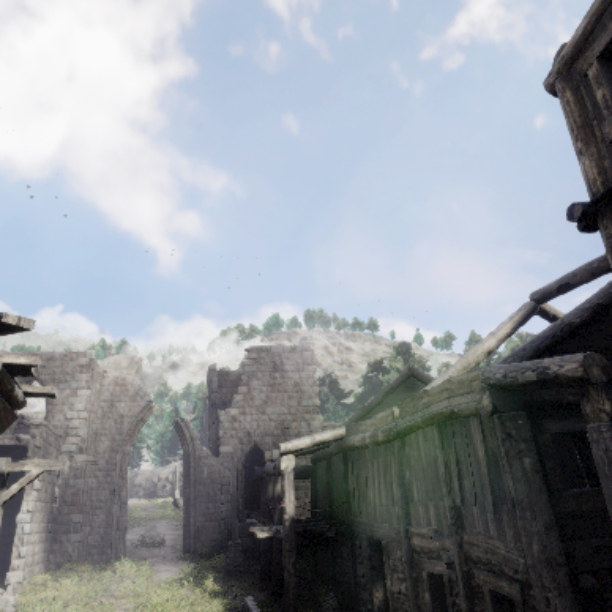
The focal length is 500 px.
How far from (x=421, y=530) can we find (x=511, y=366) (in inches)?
206

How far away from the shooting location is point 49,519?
925 inches

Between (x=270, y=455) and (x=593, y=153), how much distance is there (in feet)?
56.0

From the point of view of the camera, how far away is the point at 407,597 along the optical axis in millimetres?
12763

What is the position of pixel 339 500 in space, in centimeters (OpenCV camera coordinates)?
(107, 685, 1842)

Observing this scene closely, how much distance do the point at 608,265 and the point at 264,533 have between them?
12.8 metres

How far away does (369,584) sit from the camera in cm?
1512

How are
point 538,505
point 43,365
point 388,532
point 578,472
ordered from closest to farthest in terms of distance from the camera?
point 538,505 → point 578,472 → point 388,532 → point 43,365

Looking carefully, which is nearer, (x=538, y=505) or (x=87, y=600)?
(x=538, y=505)

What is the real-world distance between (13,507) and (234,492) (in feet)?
37.0

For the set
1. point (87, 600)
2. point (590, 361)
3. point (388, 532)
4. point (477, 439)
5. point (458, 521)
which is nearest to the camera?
point (590, 361)

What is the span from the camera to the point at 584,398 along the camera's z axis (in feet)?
25.1

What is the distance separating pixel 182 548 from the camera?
2720 cm

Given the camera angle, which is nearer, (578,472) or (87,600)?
(578,472)

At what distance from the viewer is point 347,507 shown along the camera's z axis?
17328 millimetres

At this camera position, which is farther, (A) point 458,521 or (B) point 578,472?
(B) point 578,472

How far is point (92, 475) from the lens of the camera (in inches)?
1011

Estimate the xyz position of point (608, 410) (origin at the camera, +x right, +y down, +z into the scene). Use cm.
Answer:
(394, 137, 724)

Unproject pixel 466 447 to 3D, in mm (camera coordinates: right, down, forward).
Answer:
(3047, 2735, 10411)

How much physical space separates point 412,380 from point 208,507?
41.4 ft

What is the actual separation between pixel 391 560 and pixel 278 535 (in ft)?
16.8

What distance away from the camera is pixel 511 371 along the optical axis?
885 centimetres

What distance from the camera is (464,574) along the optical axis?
10.3 m
